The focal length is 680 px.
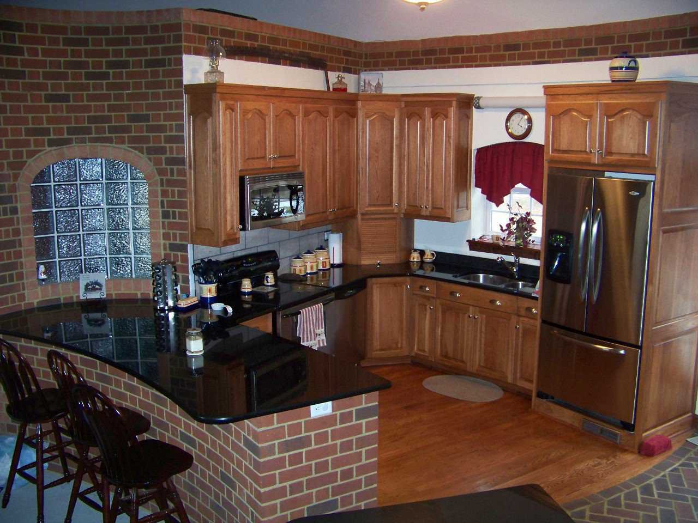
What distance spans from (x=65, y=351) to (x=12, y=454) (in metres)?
0.76

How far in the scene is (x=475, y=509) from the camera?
2.26m

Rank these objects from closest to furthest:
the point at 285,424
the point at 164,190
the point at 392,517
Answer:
the point at 392,517 → the point at 285,424 → the point at 164,190

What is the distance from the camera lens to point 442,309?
6.00 m

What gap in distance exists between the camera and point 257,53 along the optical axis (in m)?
5.43

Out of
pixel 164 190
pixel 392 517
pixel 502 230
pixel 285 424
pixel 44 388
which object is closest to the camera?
pixel 392 517

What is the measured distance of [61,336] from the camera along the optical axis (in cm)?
426

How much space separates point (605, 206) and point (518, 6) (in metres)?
1.50

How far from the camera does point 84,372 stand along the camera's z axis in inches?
171

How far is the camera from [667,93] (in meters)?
4.26

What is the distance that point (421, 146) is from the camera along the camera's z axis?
20.1 feet

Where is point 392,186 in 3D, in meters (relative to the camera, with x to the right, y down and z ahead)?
(0.41, -0.70, 6.27)

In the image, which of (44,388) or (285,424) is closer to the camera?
(285,424)

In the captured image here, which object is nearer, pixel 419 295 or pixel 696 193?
pixel 696 193

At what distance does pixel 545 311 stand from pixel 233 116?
8.86ft

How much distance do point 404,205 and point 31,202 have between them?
315 cm

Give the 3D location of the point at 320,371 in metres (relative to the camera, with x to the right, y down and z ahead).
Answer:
(-0.15, 0.58, 3.61)

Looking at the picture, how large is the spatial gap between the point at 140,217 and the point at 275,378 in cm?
229

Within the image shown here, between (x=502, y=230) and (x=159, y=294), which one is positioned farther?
(x=502, y=230)

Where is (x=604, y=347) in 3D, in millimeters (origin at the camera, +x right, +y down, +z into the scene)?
(1782, 603, 4734)

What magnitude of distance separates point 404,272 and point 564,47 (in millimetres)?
2309

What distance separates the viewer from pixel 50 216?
4.98m

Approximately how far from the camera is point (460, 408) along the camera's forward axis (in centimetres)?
537
